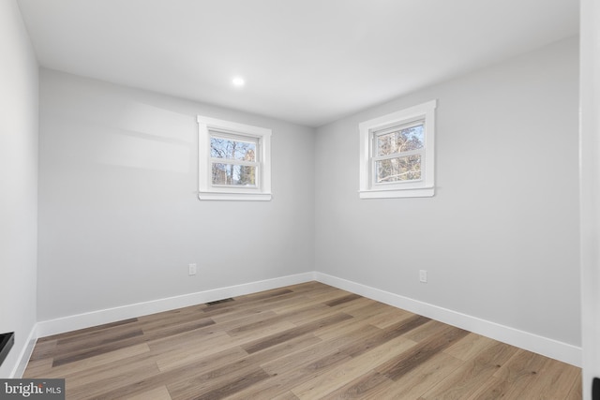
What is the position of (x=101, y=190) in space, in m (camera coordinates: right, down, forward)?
(-1.89, -0.09, 2.83)

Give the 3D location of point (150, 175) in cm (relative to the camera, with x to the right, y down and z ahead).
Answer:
(-156, -25, 309)

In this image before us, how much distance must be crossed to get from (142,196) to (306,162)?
2.22 metres

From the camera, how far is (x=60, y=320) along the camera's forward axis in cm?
262

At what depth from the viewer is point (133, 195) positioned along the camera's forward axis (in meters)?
2.99

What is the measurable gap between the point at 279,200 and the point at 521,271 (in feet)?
8.99

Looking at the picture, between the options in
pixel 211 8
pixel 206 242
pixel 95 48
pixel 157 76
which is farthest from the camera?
pixel 206 242

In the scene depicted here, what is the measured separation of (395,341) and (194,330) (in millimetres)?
1764

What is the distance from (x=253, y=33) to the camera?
2.15 metres

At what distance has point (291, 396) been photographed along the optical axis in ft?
5.85

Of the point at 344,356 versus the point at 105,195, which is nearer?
the point at 344,356

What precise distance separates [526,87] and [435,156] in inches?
34.6

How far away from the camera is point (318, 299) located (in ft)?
11.6

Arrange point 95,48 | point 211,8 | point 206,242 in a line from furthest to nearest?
point 206,242, point 95,48, point 211,8

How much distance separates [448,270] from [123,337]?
2.99 m

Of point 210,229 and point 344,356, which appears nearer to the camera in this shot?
point 344,356

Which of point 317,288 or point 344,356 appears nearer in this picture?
point 344,356

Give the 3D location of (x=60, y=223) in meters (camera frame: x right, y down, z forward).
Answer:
(-2.13, 0.21, 2.64)

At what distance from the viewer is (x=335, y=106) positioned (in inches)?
141

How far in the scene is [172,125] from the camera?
323 centimetres

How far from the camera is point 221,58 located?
2.48 m

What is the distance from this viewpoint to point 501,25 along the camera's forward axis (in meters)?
2.05

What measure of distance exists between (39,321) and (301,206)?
302 cm
